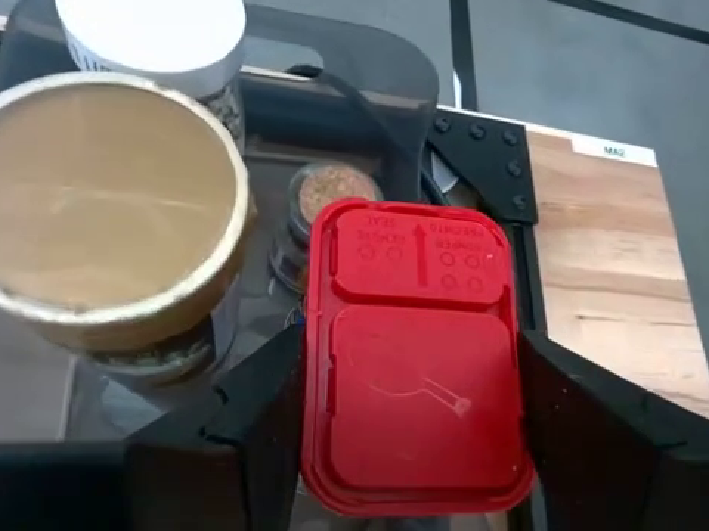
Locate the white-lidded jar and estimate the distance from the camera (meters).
(151, 34), 0.122 metres
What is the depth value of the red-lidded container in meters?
about 0.094 metres
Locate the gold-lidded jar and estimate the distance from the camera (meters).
(90, 208), 0.102 metres
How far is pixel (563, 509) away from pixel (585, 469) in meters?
about 0.013 metres
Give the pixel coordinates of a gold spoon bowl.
not in frame
